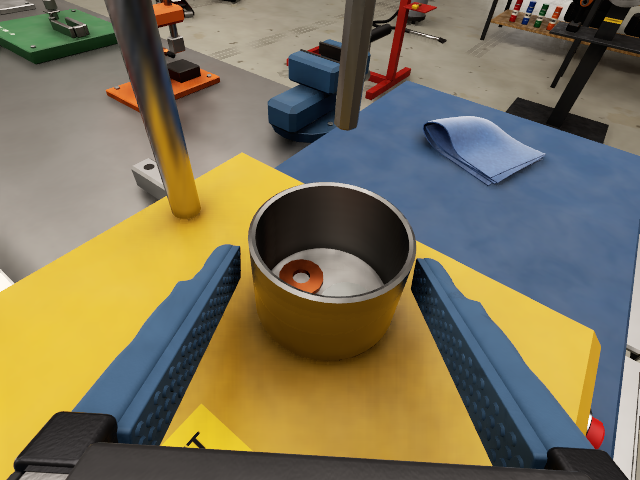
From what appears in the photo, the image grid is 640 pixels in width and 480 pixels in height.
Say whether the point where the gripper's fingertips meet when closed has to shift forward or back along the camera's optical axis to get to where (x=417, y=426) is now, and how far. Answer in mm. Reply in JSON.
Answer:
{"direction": "back", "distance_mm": 19}

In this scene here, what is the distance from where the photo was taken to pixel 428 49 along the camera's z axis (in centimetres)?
378.2

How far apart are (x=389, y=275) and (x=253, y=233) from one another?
0.247 ft

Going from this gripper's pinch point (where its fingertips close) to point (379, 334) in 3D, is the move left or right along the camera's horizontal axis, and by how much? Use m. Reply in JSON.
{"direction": "right", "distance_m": 0.024}

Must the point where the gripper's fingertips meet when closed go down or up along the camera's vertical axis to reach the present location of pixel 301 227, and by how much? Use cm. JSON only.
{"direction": "up", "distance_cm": 2.0}

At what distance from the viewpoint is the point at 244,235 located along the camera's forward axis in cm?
21.8

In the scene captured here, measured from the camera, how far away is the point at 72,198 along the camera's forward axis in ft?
1.797

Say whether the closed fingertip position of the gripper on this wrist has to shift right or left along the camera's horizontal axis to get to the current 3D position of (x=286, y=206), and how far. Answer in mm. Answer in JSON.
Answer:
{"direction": "left", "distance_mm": 20}

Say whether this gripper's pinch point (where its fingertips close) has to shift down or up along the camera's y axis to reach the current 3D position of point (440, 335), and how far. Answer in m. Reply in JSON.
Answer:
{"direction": "down", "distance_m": 0.021}

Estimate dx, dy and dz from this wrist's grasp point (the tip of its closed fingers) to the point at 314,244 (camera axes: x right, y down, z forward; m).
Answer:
(-0.007, -0.010, 0.038)

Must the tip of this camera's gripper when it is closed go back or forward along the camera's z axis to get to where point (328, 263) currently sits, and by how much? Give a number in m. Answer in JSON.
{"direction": "forward", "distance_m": 0.035}

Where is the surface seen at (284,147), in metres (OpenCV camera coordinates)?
(-0.068, -0.178, 0.683)

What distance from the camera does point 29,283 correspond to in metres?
0.185

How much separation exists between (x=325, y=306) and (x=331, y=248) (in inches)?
3.20

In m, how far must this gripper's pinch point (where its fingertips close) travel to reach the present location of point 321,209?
0.035

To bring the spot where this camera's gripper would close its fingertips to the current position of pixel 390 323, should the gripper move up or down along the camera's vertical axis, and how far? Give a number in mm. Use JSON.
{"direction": "down", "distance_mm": 30}

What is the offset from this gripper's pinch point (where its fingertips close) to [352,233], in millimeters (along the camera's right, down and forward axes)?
(14, -17, 28)

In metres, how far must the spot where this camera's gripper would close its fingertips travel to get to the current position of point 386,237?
0.035

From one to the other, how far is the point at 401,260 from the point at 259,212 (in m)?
0.068

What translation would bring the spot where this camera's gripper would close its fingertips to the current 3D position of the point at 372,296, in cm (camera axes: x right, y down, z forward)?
(1.6, 0.8, -3.6)
